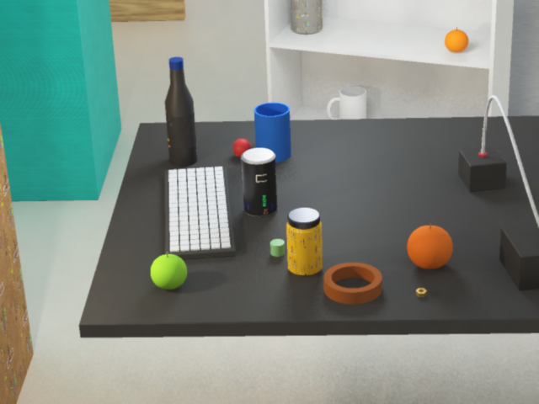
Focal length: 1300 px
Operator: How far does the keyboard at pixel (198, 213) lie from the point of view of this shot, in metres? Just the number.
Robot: 2.53
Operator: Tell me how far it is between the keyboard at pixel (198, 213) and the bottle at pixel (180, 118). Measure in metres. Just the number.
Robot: 0.26
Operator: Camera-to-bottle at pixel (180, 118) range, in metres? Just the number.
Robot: 2.70
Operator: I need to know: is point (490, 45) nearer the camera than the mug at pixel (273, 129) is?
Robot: No
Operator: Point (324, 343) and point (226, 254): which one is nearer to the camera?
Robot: point (226, 254)
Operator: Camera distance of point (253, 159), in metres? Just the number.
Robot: 2.49
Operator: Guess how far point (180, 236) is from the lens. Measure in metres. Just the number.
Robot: 2.45
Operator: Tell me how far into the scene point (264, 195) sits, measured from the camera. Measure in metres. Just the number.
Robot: 2.51
